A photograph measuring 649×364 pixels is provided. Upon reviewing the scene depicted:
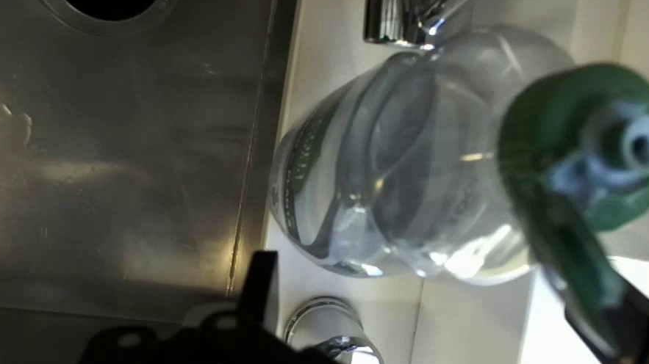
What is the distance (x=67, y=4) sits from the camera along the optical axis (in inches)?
17.28

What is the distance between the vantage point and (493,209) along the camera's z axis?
0.372 feet

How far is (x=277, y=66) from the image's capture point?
0.471 meters

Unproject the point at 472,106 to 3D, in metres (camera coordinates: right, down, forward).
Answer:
(0.032, -0.016, 0.119)

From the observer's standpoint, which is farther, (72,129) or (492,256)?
(72,129)

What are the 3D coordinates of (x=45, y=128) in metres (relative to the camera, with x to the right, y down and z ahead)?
(-0.221, -0.042, 0.431)

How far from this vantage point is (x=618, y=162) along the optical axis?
8.8cm

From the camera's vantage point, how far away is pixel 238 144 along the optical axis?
464 mm

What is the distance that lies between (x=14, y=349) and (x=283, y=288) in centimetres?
17.6

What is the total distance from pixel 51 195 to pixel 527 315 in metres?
0.370

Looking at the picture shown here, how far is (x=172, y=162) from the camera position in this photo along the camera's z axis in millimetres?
453

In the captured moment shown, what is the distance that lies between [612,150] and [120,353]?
0.094m

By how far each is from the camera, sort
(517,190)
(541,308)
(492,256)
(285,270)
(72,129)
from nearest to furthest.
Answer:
(517,190)
(492,256)
(541,308)
(285,270)
(72,129)

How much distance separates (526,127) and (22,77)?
43.5 centimetres

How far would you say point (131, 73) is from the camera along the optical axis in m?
0.448

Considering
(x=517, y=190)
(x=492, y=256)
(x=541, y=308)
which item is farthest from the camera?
(x=541, y=308)

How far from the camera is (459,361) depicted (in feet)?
0.866

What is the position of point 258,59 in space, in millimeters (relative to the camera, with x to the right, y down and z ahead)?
(-57, -105, 470)

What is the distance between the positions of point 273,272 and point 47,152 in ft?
1.176

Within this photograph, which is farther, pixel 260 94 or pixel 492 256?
pixel 260 94

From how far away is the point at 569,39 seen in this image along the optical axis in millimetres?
230

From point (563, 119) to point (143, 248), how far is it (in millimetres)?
406

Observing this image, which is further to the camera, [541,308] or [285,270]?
[285,270]
